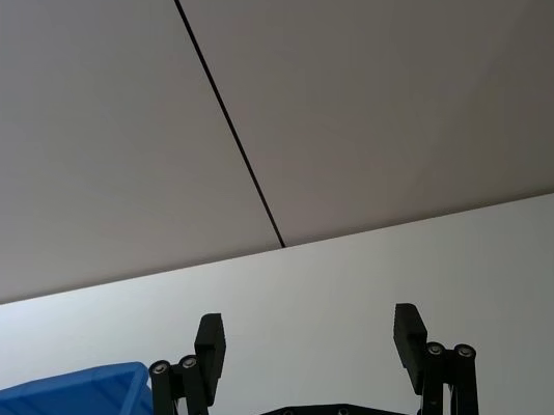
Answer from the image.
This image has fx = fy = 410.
Which is farther from the spot the photo was taken from, point 470,25 or point 300,88?
1) point 470,25 2) point 300,88
2
Camera-to-point 163,355 range?
1) 35 in 2) 18 in
2
Roughly how far is point 470,25 from point 300,88 in the actual scene?
1) 21 in 2) 6 in 3) 12 in
2
Which one is farther, camera-wise: point 459,208 or point 30,7?
1) point 30,7 2) point 459,208
2
Depth estimate for point 256,75, please.
1) 5 in 2) 11 in 3) 16 in 4) 7 in
3
I want to know how far point 474,205 is from the camera.
1) 18 in 2) 32 in
1
